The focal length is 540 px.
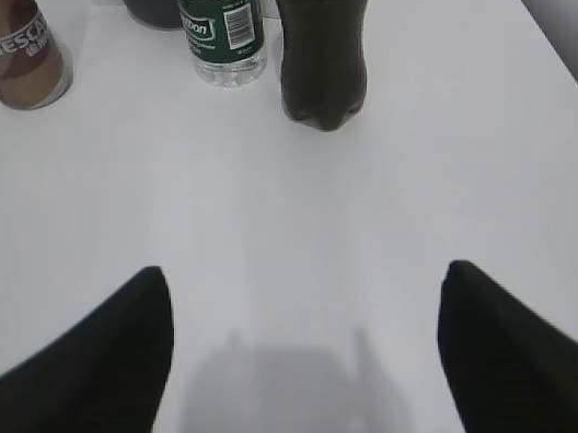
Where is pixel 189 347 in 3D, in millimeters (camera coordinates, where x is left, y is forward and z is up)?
(56, 311, -74)

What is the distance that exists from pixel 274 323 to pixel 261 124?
15.9cm

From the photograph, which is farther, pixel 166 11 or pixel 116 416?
pixel 166 11

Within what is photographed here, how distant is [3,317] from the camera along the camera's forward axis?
32.9cm

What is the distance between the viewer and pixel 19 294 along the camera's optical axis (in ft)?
1.10

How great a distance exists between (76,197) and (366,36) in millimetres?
264

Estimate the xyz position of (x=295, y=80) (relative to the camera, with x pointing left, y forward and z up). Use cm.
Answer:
(-0.4, 36.6, 9.4)

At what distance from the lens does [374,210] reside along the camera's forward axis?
0.36 meters

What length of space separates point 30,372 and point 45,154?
0.35m

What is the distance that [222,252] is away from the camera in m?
0.34

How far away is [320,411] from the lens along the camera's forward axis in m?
0.29

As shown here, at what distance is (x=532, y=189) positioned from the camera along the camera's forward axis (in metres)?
0.36

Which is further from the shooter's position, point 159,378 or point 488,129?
point 488,129

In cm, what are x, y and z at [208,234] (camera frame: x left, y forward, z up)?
(5.2, 35.2, -1.2)

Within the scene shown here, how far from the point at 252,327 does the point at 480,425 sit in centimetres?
22.3

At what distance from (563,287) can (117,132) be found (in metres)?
0.32

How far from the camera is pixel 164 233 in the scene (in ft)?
1.16

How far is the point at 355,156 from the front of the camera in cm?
38.1

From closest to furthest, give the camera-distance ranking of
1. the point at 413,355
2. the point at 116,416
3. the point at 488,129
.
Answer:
the point at 116,416
the point at 413,355
the point at 488,129

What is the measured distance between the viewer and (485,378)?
9.9cm

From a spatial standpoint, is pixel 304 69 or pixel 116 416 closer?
pixel 116 416

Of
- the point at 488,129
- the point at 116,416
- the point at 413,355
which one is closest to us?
the point at 116,416

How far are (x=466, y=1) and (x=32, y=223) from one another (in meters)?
0.40
